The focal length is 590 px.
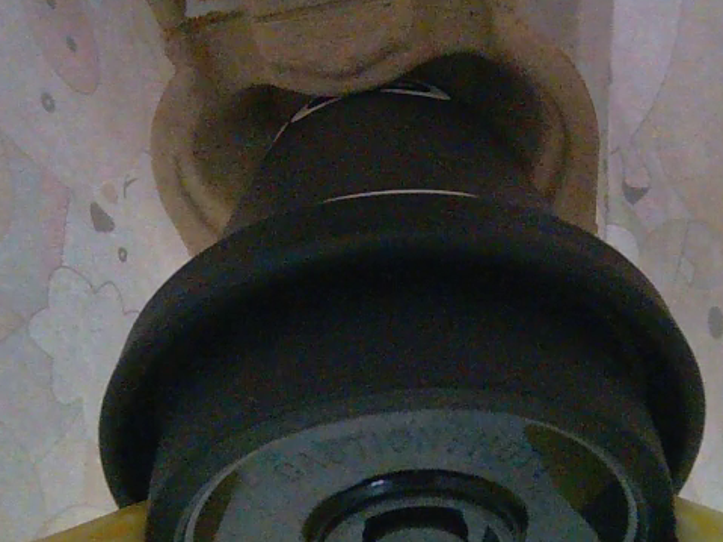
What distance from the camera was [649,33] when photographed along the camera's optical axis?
0.11m

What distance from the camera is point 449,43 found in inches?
4.74

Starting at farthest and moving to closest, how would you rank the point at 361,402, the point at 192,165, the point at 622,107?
the point at 192,165 → the point at 622,107 → the point at 361,402

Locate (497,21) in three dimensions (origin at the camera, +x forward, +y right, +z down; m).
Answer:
(0.119, 0.027, -0.049)

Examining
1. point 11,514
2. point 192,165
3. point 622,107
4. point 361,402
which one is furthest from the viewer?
point 192,165

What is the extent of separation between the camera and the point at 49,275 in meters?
0.11

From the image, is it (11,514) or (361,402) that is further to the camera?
(11,514)

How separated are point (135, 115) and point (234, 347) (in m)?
0.09

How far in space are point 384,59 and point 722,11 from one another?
0.06 metres

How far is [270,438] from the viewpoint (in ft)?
0.21

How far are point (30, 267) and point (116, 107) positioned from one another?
1.74 inches

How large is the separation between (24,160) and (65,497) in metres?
0.06

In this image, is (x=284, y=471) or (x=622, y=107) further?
(x=622, y=107)

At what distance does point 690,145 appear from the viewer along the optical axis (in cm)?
10.0

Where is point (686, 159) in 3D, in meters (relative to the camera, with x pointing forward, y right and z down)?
(0.103, 0.057, -0.020)

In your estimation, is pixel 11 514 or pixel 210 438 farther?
pixel 11 514

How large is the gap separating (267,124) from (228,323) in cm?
8.3

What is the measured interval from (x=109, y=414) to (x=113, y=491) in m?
0.02

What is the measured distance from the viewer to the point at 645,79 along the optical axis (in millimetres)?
111

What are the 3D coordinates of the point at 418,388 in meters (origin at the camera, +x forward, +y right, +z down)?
(0.060, 0.006, 0.012)

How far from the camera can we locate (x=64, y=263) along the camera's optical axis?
0.12m

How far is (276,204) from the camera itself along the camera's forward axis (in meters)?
0.10

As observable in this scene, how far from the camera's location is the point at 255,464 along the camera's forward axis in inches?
2.65
